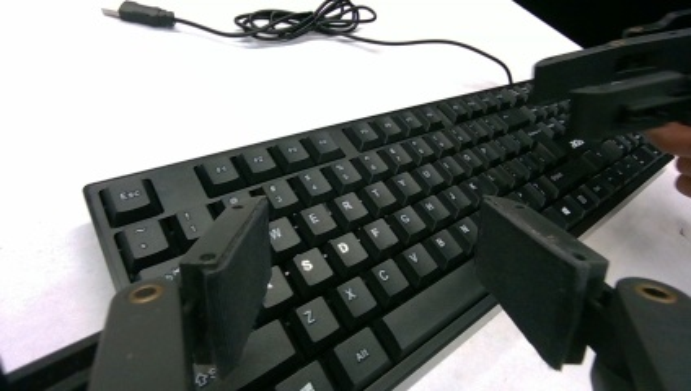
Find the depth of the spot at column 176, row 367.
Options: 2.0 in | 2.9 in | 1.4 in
2.0 in
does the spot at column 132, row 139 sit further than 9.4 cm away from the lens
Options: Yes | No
Yes
